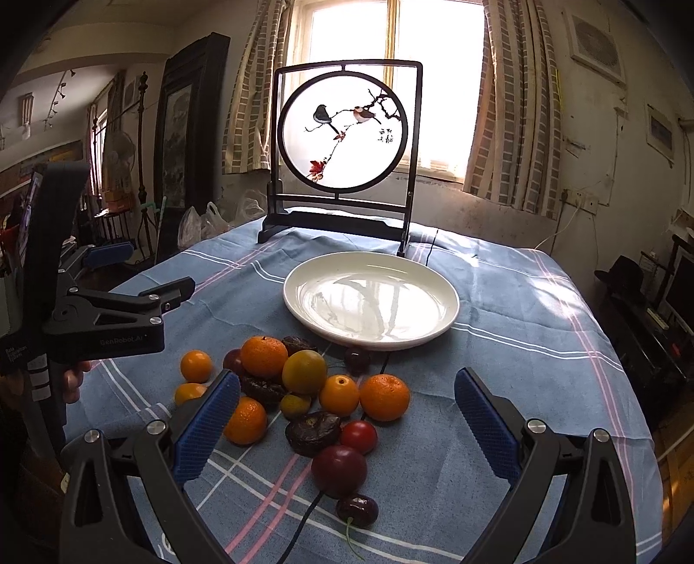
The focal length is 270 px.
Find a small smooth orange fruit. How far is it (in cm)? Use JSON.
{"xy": [338, 396], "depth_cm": 21.6}
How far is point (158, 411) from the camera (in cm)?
18.4
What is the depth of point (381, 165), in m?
0.538
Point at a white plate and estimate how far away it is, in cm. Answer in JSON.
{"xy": [369, 300], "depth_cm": 40.2}
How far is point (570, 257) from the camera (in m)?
0.941
